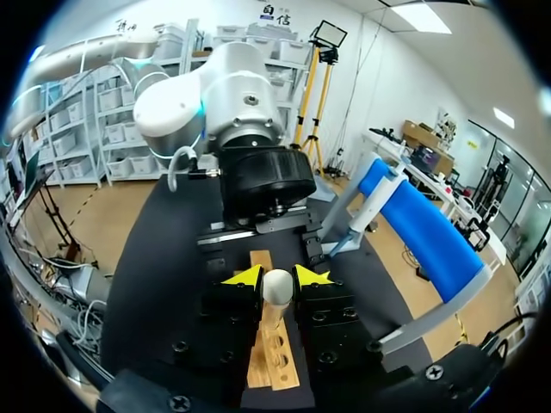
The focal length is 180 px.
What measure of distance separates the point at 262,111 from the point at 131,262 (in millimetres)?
434

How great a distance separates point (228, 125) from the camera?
0.556 ft

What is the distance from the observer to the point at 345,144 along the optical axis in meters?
2.54

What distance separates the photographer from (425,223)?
0.18m

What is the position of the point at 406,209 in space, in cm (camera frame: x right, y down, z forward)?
(18.7, 1.2, 21.9)

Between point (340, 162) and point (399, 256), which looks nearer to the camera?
point (399, 256)

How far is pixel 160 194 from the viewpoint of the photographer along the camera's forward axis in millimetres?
527

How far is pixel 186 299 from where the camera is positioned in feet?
0.94

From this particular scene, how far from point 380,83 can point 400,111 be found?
688 millimetres

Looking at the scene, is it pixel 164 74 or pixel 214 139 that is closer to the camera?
pixel 214 139

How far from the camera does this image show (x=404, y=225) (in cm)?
21.7

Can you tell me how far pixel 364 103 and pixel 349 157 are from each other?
90.2cm

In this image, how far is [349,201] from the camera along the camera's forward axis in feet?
1.12

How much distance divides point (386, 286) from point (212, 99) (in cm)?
51.9

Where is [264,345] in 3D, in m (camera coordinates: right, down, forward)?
(-0.019, 0.191, 0.184)

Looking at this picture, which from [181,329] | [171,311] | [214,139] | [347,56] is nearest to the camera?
[214,139]

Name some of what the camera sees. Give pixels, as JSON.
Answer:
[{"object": "rack", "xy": [269, 362]}, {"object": "whitish stopper", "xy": [277, 288]}]

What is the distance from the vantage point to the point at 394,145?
5.564ft
